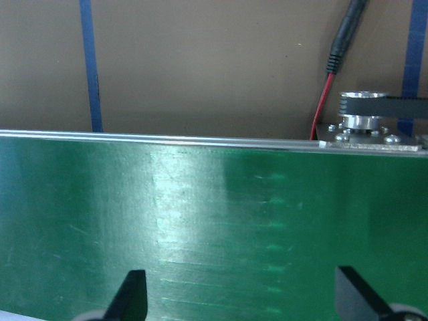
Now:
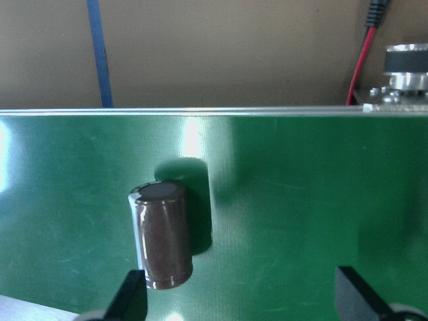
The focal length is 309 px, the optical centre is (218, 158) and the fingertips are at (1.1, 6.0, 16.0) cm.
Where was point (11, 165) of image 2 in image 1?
[1, 182]
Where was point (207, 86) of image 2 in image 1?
[191, 115]
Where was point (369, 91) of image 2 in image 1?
[328, 128]
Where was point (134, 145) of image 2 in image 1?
[122, 168]
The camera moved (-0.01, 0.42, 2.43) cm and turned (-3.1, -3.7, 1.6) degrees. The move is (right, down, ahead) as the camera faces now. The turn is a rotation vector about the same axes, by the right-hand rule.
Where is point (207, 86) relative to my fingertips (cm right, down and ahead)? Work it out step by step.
Same point in image 1: (191, 115)
Lens distortion: small
With the camera's turn undone = (191, 115) rotated by (3.1, 3.7, -1.6) degrees = (209, 98)
Disparity in y = 98 - 86 = 12 px
Pixels from centre = 98 - 158 = -60 px
Depth = (focal length · move down - pixels from centre · move ahead) / disparity = (309 · 0.42 - (-60) · 2.43) / 12 = (129.78 - (-145.8)) / 12 = 275.58 / 12 = 23.0 cm
Right of the camera = (x - centre x) · depth / focal length = (207 - 218) · 23.0 / 309 = -0.8 cm
Down from the camera = (y - centre y) · depth / focal length = (86 - 158) · 23.0 / 309 = -5.4 cm
Offset = (right, down, depth) - fingertips = (-0.8, -5.4, 23.0) - (1.1, 6.0, 16.0) = (-1.9, -11.4, 7.0) cm
Between the fingers? no
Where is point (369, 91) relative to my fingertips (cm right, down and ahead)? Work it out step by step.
Same point in image 1: (328, 128)
Lens distortion: small
With the camera's turn undone = (328, 128) rotated by (3.1, 3.7, -1.6) degrees = (351, 107)
Disparity in x = 351 - 369 = -18 px
Pixels from centre = 351 - 218 = 133 px
Depth = (focal length · move right - pixels from centre · move ahead) / disparity = (309 · (-0.01) - 133 · 2.43) / (-18) = (-3.09 - 323.19) / (-18) = -326.28 / (-18) = 18.1 cm
Right of the camera = (x - centre x) · depth / focal length = (369 - 218) · 18.1 / 309 = 8.8 cm
Down from the camera = (y - centre y) · depth / focal length = (91 - 158) · 18.1 / 309 = -3.9 cm
Offset = (right, down, depth) - fingertips = (8.8, -3.9, 18.1) - (1.1, 6.0, 16.0) = (7.7, -9.9, 2.1) cm
Between the fingers? no
